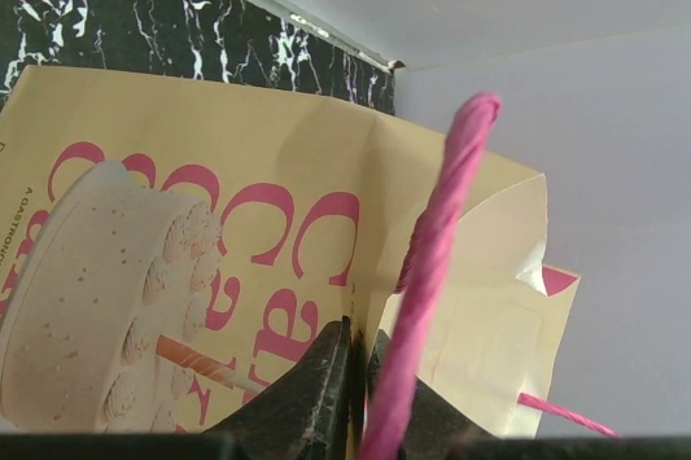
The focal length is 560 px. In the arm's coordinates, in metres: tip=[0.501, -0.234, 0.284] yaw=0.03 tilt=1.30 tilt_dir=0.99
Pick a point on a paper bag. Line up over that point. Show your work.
Paper bag: at (184, 213)
Spot straight below the gripper: (243, 328)
Error right in the image ≈ 0.004 m
Error up in the image ≈ 0.037 m
Image right, in the arm's axes = (cos(yaw), sin(yaw)) = (cos(0.03), sin(0.03)) = (1.000, 0.030)
Image up, in the arm's axes = (-sin(yaw), cos(yaw)) = (-0.030, 1.000)
Move = error right × image right + error up × image up = 0.004 × (1.000, 0.030) + 0.037 × (-0.030, 1.000) = (0.003, 0.037) m
Goal = tip + move = (0.501, -0.234) + (0.003, 0.037) = (0.504, -0.197) m
Length of the move = √(0.003² + 0.037²) = 0.037 m
Lined up already (within 0.02 m)? 0.037 ≥ 0.02, so no
